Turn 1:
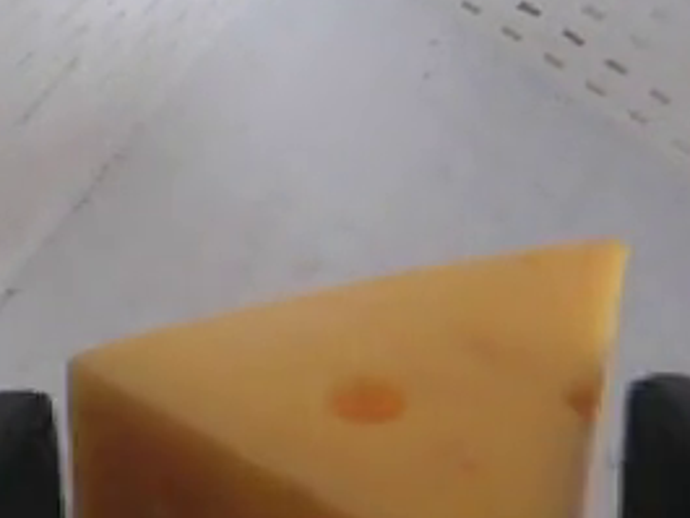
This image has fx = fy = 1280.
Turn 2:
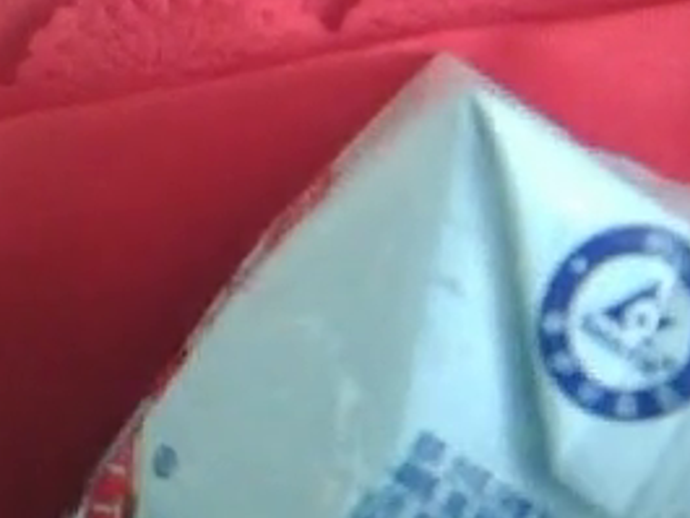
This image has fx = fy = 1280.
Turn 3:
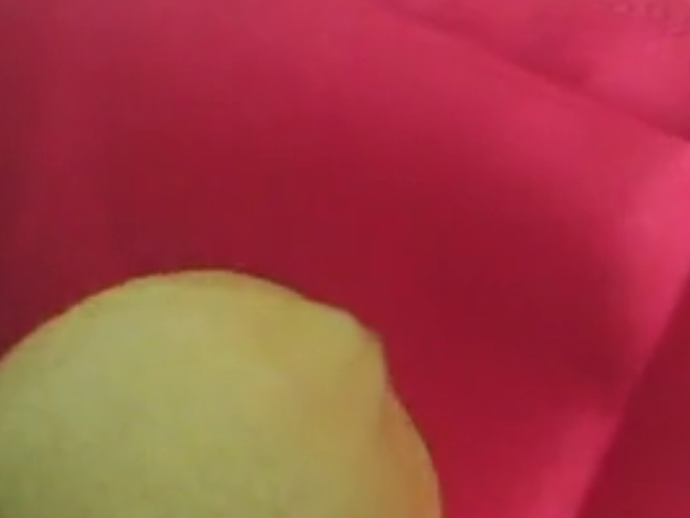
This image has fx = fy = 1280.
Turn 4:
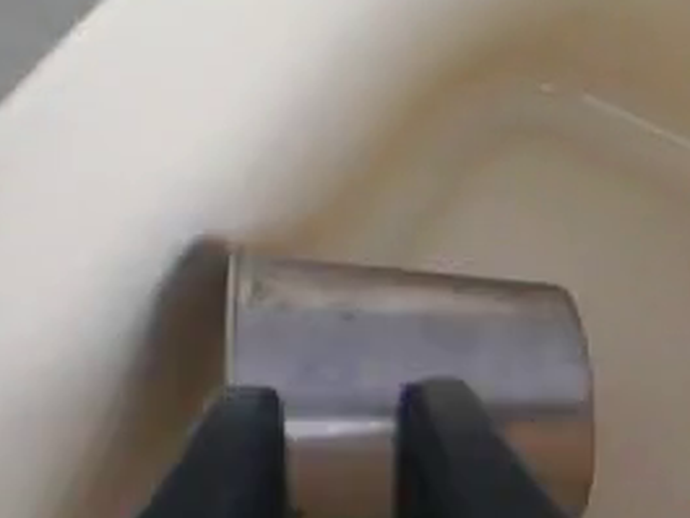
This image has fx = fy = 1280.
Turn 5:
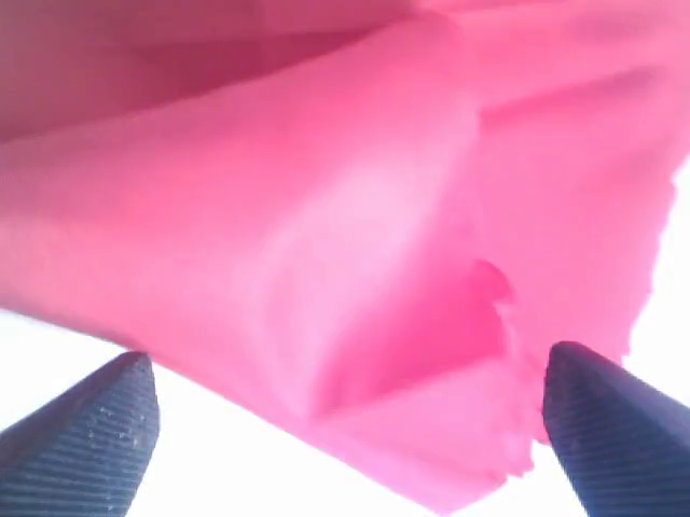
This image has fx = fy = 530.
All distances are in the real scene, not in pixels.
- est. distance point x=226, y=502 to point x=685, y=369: 0.44 meters.
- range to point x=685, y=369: 0.41 meters.
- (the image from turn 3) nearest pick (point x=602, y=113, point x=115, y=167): Point x=602, y=113.
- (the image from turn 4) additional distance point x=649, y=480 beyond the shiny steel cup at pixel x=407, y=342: 0.05 meters.
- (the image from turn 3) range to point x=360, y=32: 0.17 meters.
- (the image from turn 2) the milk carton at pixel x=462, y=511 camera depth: 0.10 meters.
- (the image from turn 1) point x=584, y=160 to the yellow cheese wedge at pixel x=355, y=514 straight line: 0.13 meters.
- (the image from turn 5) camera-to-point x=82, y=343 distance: 0.18 meters.
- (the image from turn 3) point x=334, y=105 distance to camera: 0.17 meters.
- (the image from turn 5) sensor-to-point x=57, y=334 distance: 0.18 meters.
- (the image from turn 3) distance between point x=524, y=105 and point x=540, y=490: 0.05 meters.
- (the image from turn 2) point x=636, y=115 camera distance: 0.14 meters.
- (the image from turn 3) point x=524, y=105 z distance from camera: 0.16 meters.
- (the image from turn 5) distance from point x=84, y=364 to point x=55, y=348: 0.01 meters.
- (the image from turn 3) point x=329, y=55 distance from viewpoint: 0.17 meters.
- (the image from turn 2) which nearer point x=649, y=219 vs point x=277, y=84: Point x=649, y=219.
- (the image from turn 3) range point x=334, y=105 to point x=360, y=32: 0.01 meters.
